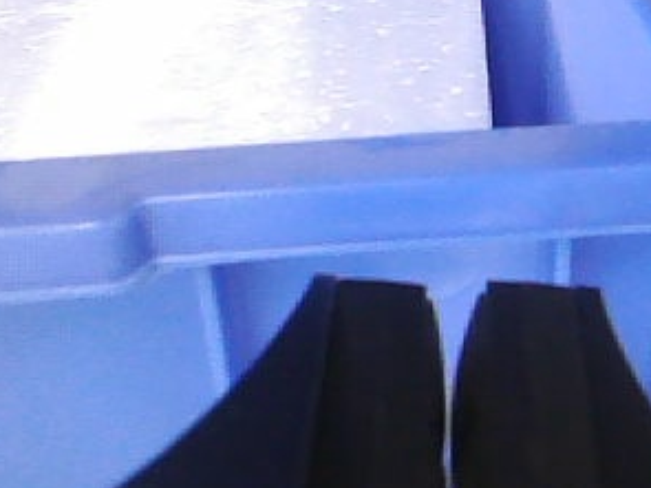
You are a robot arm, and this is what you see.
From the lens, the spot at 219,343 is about twenty-one centimetres away.
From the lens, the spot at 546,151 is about nineteen centimetres away.
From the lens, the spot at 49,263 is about nineteen centimetres away.
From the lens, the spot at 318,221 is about nineteen centimetres away.
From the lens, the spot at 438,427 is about ten centimetres away.
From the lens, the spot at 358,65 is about forty-two centimetres away.
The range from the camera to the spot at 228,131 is thirty-nine centimetres.
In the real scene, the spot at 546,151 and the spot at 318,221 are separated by four centimetres, point to point.
